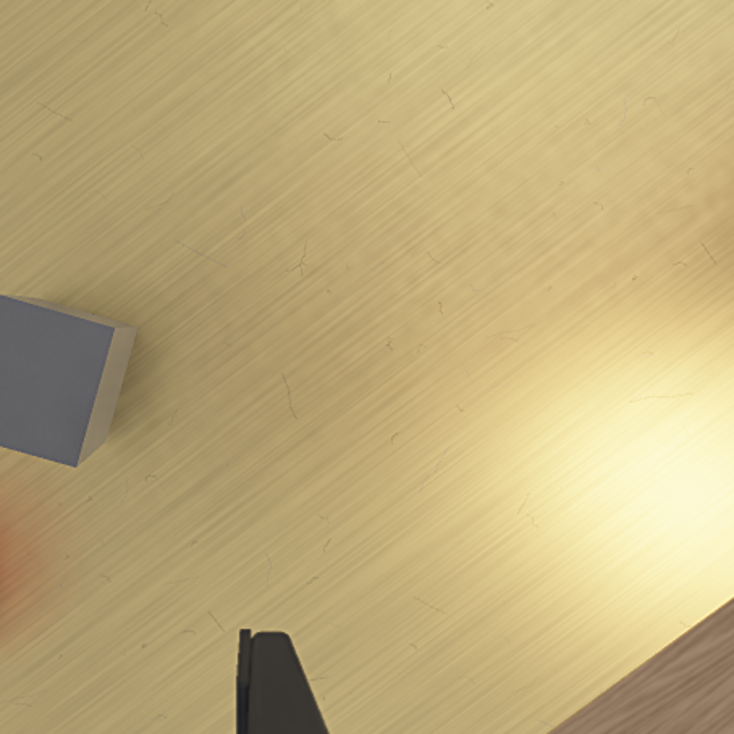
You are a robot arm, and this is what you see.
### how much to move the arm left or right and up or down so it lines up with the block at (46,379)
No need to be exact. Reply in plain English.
The end effector points straight at the block at (46,379) after shifting 0.03 m left and 0.04 m up.

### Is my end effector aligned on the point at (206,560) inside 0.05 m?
yes

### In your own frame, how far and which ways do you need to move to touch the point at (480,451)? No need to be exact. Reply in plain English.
To touch the point at (480,451), the robot must shift its gripper 0.11 m right, 0.02 m up and 0.16 m forward.

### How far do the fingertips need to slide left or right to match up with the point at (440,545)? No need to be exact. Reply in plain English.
Centering the tool tip on the point at (440,545) calls for a sideways translation of 0.10 m right.

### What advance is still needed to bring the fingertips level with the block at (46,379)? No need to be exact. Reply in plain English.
The remaining forward travel before the fingers are even with the block at (46,379) is 0.10 m.

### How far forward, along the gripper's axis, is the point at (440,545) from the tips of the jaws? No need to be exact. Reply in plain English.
Moving straight along its axis, the tool tip reaches the level of the point at (440,545) after 0.16 m.

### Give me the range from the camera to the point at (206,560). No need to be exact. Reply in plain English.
Looking through the camera, the point at (206,560) is about 0.29 m away.

